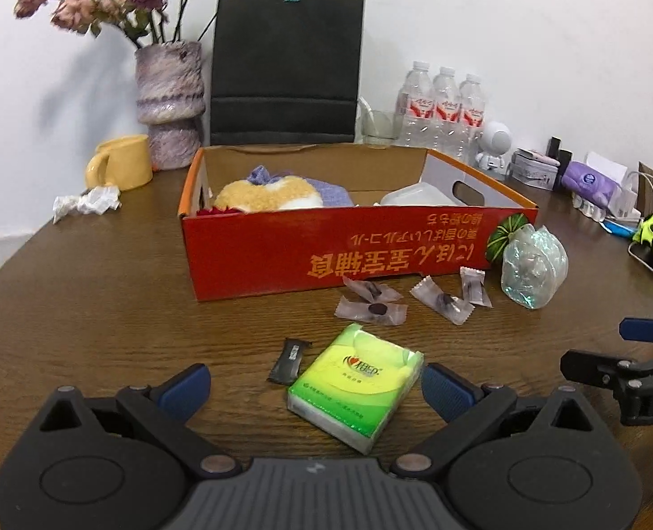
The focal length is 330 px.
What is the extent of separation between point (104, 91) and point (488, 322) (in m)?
0.80

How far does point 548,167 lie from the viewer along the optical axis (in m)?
0.68

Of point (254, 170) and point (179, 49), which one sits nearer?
point (254, 170)

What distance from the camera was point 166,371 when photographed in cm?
18.3

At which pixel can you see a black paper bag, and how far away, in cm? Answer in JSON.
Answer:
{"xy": [284, 69], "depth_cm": 49.8}

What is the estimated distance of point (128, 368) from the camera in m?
0.18

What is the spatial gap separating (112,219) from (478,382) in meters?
0.44

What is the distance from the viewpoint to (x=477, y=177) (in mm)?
382

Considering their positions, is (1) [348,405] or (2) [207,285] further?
(2) [207,285]

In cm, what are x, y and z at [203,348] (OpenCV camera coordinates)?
(-8.0, 5.4, 20.4)

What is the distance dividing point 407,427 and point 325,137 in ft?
1.68

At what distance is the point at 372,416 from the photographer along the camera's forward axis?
5.83 inches

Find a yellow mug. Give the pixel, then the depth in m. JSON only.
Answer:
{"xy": [122, 163], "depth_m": 0.439}

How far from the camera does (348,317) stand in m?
0.24

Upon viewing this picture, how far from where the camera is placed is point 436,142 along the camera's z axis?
66.3 cm

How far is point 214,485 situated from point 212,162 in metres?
0.41

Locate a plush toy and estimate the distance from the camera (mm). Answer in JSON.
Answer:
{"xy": [270, 194], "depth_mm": 296}

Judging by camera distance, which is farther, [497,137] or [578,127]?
[578,127]

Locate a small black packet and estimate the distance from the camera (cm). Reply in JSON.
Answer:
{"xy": [289, 360], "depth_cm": 19.8}

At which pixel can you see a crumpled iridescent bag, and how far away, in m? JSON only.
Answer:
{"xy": [533, 263], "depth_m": 0.236}

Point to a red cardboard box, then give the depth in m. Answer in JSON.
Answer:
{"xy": [273, 252], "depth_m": 0.234}

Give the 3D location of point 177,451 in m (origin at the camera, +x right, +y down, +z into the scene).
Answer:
(-0.032, 0.040, 0.059)

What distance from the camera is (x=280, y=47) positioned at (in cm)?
47.7
